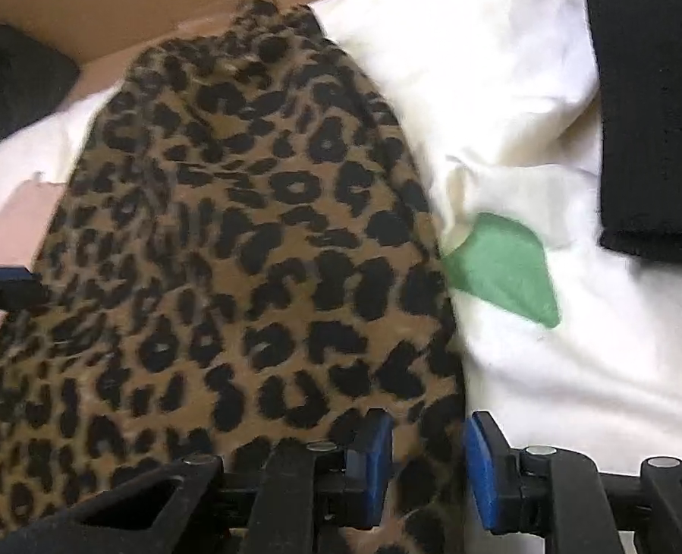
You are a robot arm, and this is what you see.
Operator: Pixel (x=680, y=284) and pixel (x=452, y=185): which of them is farther from the lens? Tell me briefly.
Robot: Pixel (x=452, y=185), by depth.
Operator: Give me the depth of pixel (x=55, y=286). Tell me briefly.
Robot: 29.4 cm or so.
Operator: Would you say pixel (x=564, y=392) is behind pixel (x=263, y=276), depth-wise, from the camera's view?
Robot: no
Operator: Where along the depth axis is pixel (x=162, y=7), counting from the camera? Tell me briefly.
Robot: Approximately 53.6 cm.
Operator: Report the depth value at pixel (x=97, y=121). Tell me briefly.
Robot: Maybe 32.5 cm.
Operator: Find the distance between pixel (x=680, y=284) and pixel (x=564, y=392). Tell me briefly.
Robot: 5.7 cm or so.
Operator: What's the spatial distance between pixel (x=162, y=7) and pixel (x=452, y=185)? Tell me briefly.
Robot: ~46.6 cm
